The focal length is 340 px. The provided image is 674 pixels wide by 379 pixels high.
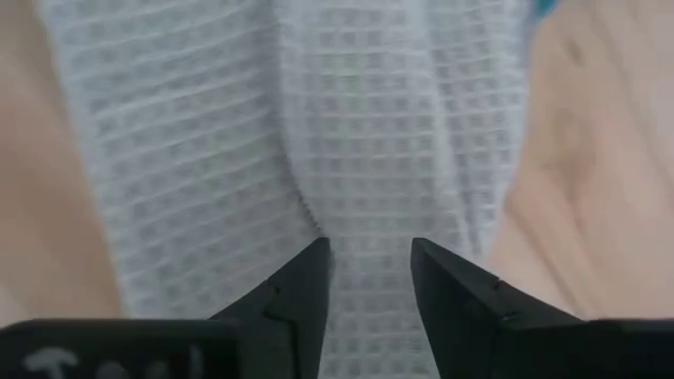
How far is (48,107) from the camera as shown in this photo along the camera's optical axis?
11.0 centimetres

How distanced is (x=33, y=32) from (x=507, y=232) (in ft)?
0.595

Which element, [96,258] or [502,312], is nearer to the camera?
[502,312]

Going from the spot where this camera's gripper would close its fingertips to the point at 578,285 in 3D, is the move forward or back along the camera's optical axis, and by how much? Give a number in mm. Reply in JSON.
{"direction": "forward", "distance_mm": 34}

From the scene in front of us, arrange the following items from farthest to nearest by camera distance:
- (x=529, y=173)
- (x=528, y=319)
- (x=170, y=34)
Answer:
1. (x=529, y=173)
2. (x=170, y=34)
3. (x=528, y=319)

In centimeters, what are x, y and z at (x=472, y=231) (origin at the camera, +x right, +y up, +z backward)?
(4.9, -1.4, -12.5)

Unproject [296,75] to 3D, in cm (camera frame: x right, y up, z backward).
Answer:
(-1.4, 4.0, -11.6)

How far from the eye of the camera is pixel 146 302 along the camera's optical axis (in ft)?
0.362

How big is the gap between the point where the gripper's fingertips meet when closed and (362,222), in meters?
0.014

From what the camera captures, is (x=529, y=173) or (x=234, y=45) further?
(x=529, y=173)

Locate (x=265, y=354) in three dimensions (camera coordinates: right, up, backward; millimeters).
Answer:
(-9, -21, -44)

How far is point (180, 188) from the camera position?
11.3cm

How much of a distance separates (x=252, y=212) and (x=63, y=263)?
0.207 ft

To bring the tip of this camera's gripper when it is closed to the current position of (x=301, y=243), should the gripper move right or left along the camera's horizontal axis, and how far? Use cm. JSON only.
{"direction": "left", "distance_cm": 2.3}

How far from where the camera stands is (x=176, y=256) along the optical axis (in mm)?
113

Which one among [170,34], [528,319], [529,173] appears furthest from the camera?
[529,173]

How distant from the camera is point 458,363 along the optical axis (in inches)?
2.92

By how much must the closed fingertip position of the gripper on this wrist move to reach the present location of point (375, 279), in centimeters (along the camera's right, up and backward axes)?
(0.3, -1.2, -1.2)

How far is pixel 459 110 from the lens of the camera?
125 millimetres

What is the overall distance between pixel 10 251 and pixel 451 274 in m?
0.134

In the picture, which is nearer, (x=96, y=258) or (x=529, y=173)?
(x=96, y=258)

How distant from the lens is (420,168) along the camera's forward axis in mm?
121

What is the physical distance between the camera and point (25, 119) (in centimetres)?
10.8

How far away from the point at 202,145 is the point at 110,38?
0.044 m

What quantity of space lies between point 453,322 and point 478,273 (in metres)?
0.013

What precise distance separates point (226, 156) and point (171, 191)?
21 millimetres

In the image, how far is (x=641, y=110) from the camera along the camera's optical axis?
0.148 m
